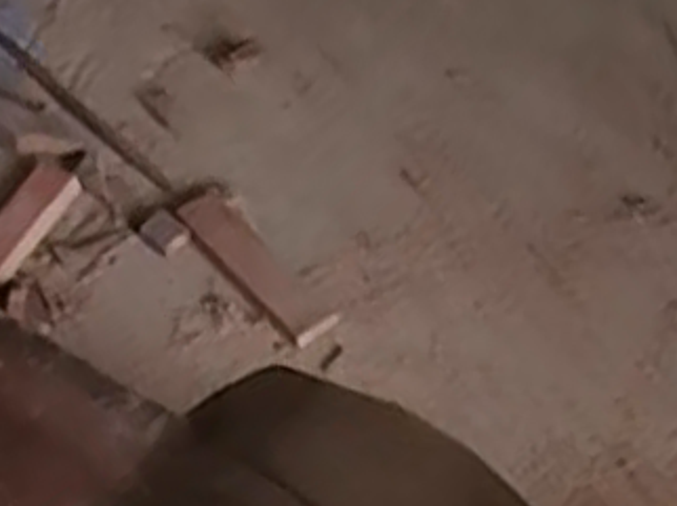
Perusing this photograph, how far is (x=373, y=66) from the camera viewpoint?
3.662 ft

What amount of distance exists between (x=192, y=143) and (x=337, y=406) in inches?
26.71

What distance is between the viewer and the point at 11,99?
1.07m

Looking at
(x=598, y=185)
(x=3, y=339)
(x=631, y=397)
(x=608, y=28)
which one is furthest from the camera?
(x=608, y=28)

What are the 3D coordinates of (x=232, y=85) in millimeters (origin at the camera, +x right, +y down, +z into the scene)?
(-87, -138, 1083)

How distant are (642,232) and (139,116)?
403 millimetres

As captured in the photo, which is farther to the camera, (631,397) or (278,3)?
(278,3)

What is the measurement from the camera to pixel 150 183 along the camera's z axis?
1015mm

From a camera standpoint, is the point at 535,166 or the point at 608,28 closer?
the point at 535,166

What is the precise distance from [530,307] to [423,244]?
0.304 ft

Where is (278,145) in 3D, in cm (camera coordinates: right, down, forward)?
(-4.8, -8.5, 104.7)

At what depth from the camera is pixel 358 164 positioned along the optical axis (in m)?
1.03

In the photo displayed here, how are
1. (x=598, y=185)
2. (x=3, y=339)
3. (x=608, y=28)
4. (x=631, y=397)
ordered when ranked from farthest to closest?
(x=608, y=28) → (x=598, y=185) → (x=631, y=397) → (x=3, y=339)

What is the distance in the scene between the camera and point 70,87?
109.0 cm

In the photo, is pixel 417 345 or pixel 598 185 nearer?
pixel 417 345

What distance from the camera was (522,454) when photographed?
86.5cm

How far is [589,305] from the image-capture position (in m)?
0.95

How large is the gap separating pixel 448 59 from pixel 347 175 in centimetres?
15.5

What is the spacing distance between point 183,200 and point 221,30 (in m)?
0.21

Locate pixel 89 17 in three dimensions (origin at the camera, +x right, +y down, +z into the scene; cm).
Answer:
(-21.6, -20.4, 113.2)

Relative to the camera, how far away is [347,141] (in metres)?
1.05

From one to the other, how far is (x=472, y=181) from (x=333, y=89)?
5.99 inches

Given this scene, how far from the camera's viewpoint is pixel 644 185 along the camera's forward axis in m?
1.02
